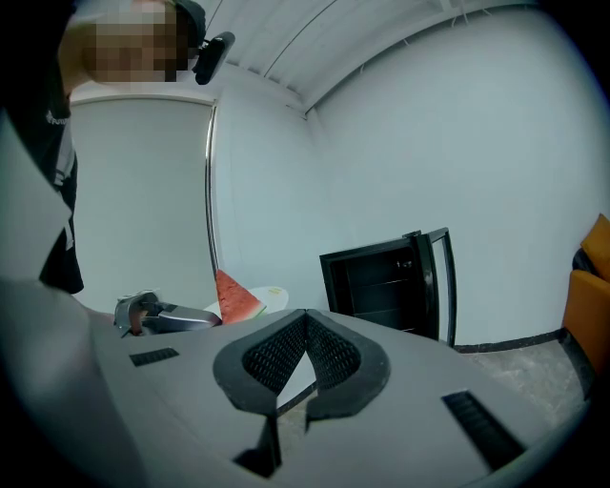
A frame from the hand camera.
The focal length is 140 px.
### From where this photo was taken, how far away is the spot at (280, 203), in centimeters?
97.4 centimeters

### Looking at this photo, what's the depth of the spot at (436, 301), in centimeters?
36.3 centimeters

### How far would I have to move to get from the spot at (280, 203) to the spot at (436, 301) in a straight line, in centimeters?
98.5 centimeters

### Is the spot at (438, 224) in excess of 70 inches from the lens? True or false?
false

